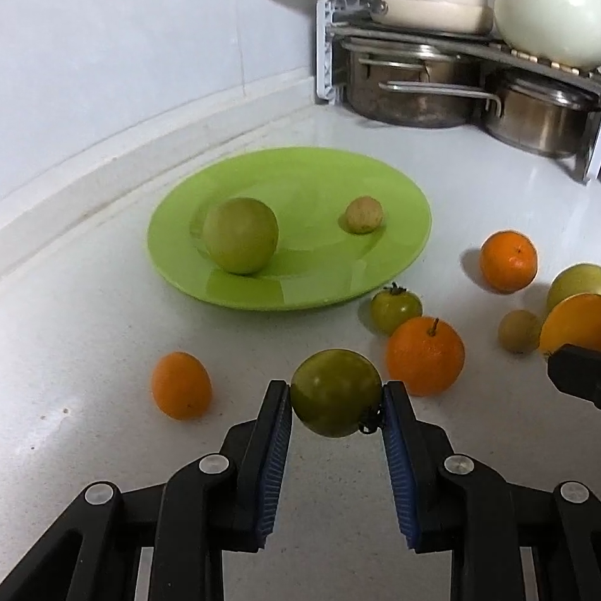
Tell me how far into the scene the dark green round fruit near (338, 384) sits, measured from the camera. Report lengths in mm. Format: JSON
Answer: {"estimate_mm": 110}
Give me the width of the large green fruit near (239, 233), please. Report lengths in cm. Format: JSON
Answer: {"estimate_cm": 5}
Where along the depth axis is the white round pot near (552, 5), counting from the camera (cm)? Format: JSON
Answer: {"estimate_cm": 28}
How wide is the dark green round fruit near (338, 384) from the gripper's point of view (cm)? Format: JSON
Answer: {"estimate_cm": 3}
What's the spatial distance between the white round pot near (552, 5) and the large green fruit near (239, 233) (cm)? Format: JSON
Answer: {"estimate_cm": 39}
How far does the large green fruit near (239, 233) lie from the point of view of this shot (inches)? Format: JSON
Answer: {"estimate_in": 9}
